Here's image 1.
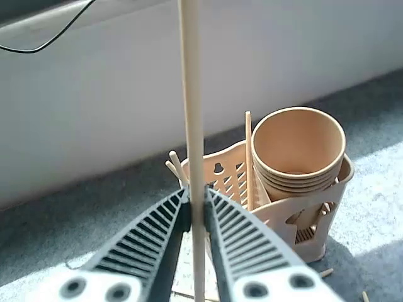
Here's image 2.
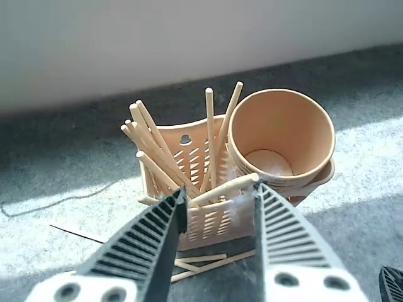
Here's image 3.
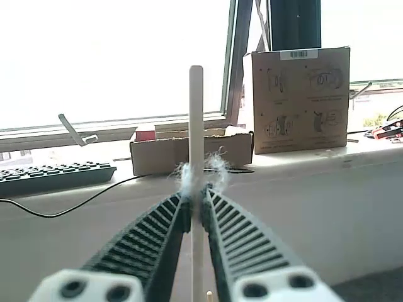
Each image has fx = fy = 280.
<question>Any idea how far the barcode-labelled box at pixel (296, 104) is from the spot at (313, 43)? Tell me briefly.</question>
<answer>Somewhere around 180 mm.</answer>
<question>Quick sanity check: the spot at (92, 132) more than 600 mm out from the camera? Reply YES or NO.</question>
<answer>YES</answer>
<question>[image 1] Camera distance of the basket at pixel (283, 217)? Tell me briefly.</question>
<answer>The camera is 253 mm from the basket at pixel (283, 217).</answer>
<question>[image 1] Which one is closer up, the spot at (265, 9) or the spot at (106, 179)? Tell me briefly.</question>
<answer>Should be the spot at (265, 9).</answer>
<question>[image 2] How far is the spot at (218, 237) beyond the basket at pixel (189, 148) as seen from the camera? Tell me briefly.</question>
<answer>43 mm behind.</answer>
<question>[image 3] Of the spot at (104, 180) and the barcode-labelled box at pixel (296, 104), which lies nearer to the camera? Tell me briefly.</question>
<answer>It looks like the spot at (104, 180) is nearer.</answer>
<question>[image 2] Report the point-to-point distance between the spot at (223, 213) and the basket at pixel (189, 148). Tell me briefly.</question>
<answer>Looks like 73 mm.</answer>
